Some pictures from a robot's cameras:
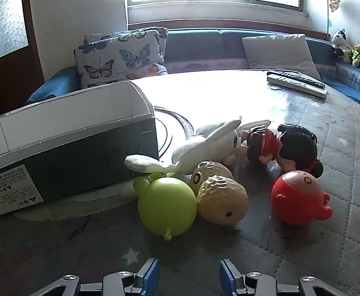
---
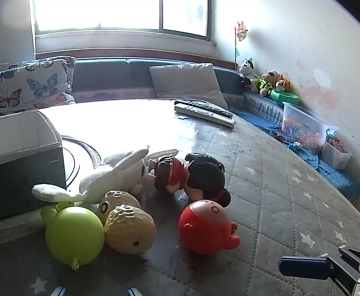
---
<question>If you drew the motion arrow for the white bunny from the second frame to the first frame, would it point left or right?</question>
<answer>right</answer>
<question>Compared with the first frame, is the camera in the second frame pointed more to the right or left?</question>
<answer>right</answer>
